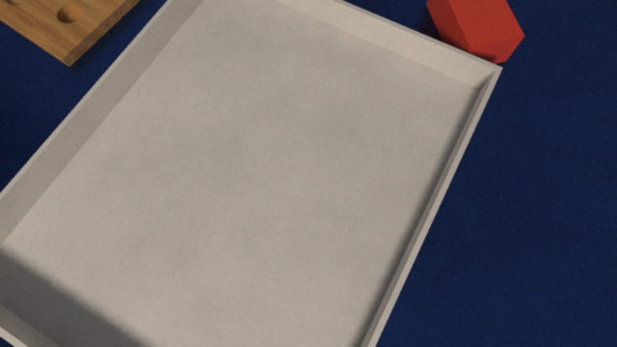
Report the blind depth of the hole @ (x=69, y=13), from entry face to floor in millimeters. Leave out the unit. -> 8
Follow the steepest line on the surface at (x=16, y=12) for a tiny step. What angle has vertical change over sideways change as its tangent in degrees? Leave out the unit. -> 0
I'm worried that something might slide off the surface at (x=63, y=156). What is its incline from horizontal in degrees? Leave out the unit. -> 90
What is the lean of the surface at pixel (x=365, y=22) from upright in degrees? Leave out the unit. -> 0
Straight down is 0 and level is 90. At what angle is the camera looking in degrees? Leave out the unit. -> 21
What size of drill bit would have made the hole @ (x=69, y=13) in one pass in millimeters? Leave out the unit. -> 20
